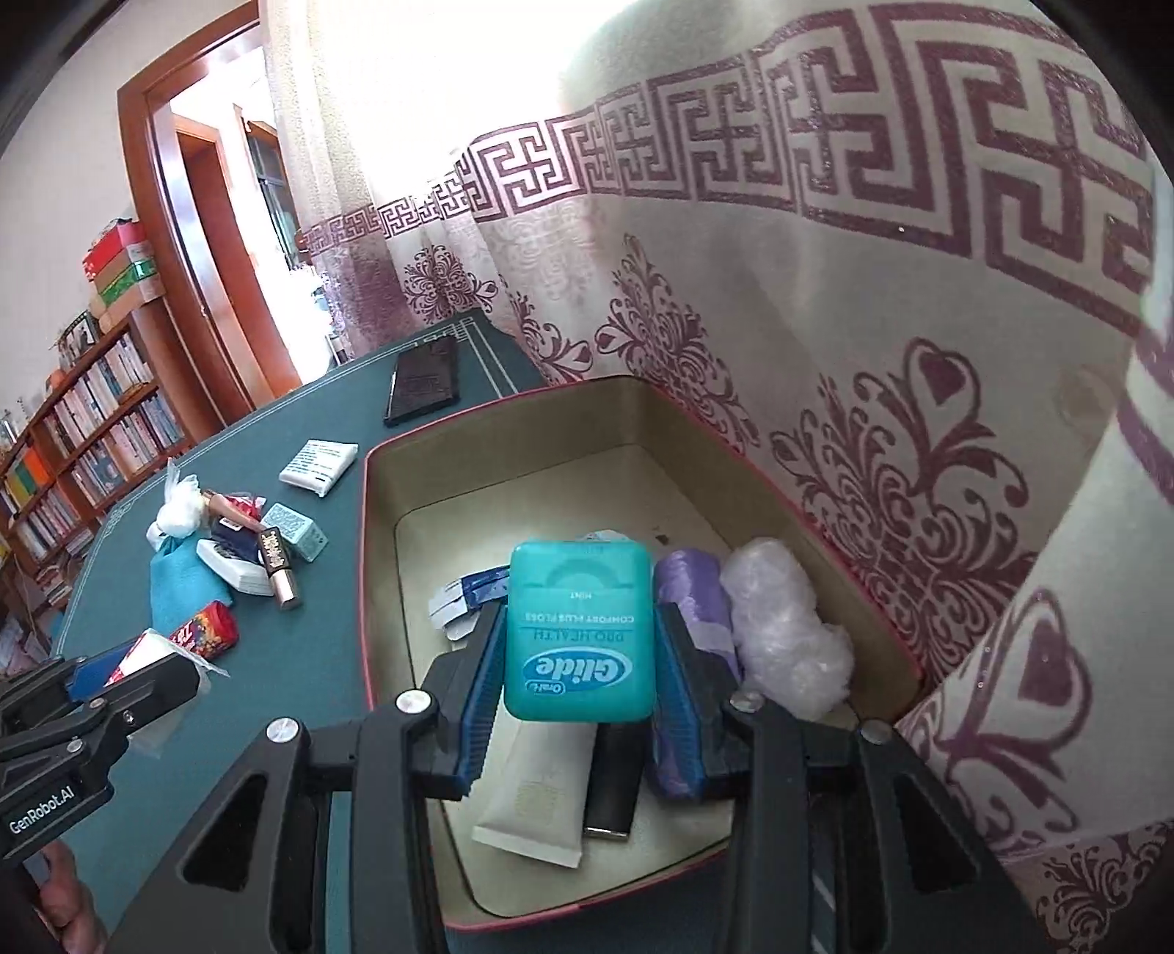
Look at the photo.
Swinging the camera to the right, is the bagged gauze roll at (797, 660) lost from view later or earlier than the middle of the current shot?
later

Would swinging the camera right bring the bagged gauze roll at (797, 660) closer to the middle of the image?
yes

